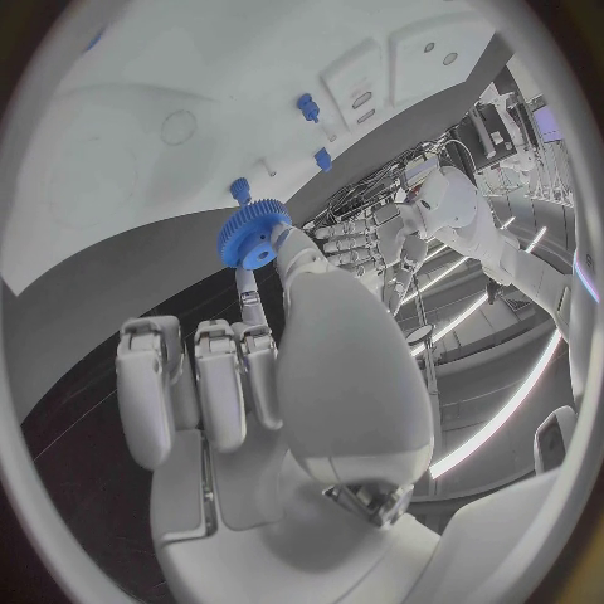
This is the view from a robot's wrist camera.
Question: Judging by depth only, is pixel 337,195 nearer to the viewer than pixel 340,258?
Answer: No.

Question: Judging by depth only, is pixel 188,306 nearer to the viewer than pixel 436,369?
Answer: Yes.

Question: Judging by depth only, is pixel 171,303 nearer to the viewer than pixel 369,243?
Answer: No.

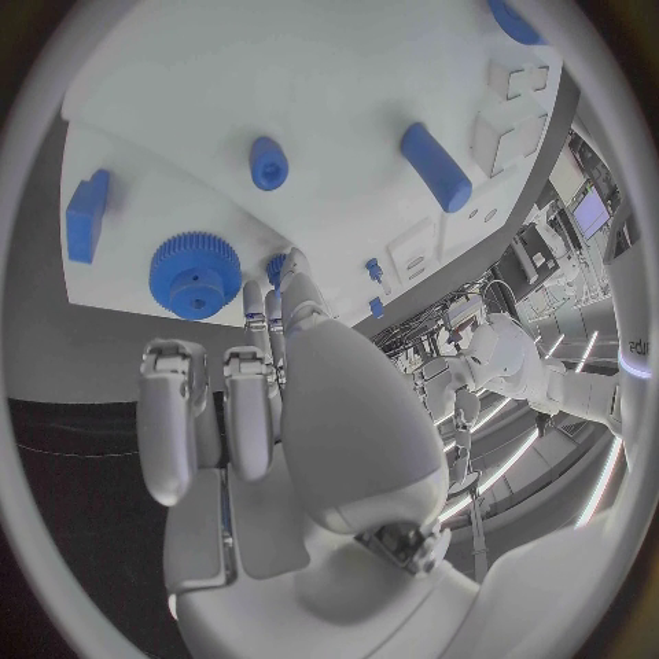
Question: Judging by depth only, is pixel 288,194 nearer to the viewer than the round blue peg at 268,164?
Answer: No.

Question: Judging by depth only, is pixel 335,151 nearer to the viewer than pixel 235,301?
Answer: Yes.

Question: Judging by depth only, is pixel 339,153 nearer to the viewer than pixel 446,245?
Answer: Yes.

